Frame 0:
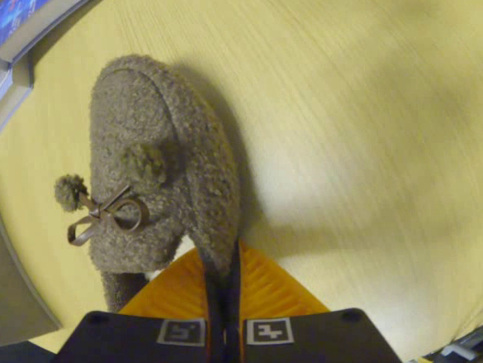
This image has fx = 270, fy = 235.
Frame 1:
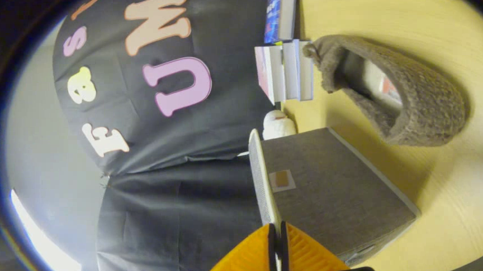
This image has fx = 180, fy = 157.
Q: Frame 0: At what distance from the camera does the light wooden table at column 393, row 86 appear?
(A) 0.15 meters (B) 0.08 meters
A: A
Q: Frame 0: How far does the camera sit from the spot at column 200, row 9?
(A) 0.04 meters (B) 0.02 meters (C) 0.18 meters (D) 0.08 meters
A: C
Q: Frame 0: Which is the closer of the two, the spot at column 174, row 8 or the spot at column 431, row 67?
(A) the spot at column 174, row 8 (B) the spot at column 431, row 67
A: B
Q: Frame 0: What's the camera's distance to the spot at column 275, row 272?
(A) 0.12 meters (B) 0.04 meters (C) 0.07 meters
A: A
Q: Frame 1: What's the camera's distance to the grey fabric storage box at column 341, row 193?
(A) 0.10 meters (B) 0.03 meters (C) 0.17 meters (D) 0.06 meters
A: C
